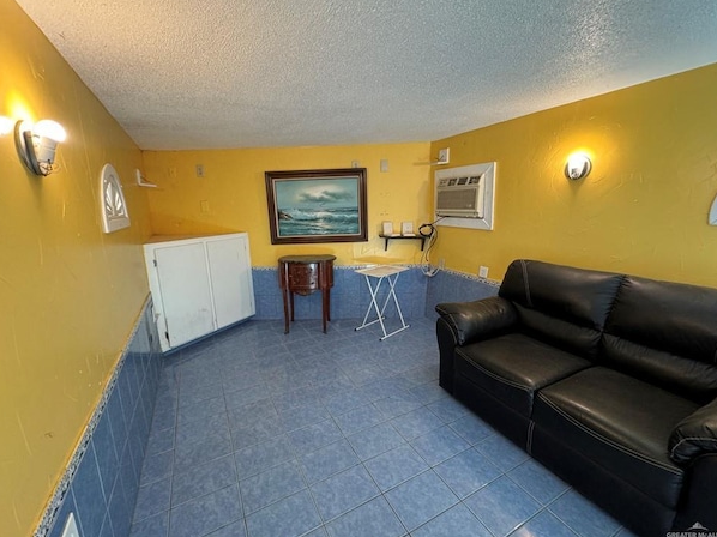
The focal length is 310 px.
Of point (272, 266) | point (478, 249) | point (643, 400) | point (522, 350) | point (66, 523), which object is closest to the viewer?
point (66, 523)

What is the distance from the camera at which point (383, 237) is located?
3667 mm

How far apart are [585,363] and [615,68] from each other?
1.64m

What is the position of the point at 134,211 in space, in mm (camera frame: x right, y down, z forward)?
(-1881, -481, 2514)

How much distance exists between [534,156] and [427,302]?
6.42 feet

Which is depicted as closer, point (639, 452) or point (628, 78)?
point (639, 452)

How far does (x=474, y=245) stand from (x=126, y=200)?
303 cm

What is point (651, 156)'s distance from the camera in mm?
1830

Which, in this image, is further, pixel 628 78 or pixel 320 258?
pixel 320 258

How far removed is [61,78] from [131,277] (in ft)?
4.05

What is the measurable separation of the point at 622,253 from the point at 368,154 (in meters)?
2.46

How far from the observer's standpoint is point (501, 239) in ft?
9.18

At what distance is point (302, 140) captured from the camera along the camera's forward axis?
312 cm

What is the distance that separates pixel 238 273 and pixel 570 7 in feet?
10.8

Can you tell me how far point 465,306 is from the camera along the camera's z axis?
88.8 inches

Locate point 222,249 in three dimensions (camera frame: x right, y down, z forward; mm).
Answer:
(-1460, -202, 3233)

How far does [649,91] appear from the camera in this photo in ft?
5.91

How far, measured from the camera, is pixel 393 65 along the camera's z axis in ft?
5.02

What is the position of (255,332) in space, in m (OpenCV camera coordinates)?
(-1.17, 0.72, 3.45)

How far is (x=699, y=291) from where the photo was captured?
1.58 m

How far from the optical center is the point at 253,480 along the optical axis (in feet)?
5.32

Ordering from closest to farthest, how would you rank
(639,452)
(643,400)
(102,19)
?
(102,19)
(639,452)
(643,400)
